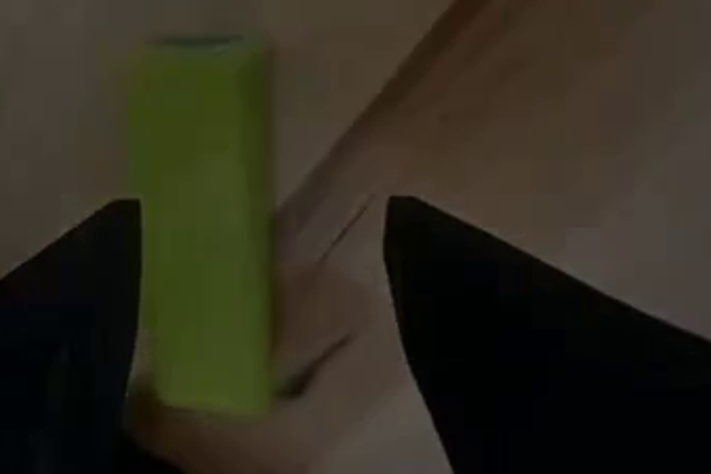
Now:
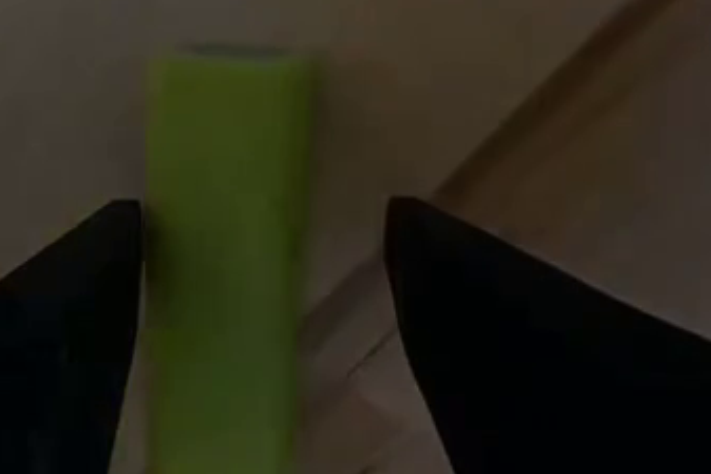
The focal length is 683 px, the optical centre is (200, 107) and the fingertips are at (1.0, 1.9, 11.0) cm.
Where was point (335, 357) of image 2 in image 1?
[313, 237]
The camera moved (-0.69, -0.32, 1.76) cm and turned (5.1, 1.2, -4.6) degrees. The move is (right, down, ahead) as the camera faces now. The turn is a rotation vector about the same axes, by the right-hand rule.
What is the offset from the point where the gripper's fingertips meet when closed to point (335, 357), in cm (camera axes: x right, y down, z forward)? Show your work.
In image 1: (313, 237)
Lens distortion: small
Corrected for the turn = (313, 237) rotated by (-5.1, -1.2, 4.6) degrees = (287, 309)
Parallax in x = 287 - 335 = -48 px
Pixels from centre = 287 - 200 = 87 px
Depth = (focal length * move right - pixels from centre * move ahead) / parallax = (683 * (-0.69) - 87 * 1.76) / (-48) = (-471.27 - 153.12) / (-48) = -624.39 / (-48) = 13.0 cm
Right of the camera = (x - centre x) * depth / focal length = (335 - 200) * 13.0 / 683 = 2.6 cm
Down from the camera = (y - centre y) * depth / focal length = (357 - 107) * 13.0 / 683 = 4.8 cm
Offset = (right, down, depth) - fingertips = (2.6, 4.8, 13.0) - (1.0, 1.9, 11.0) = (1.6, 2.9, 2.0) cm
Between the fingers? no
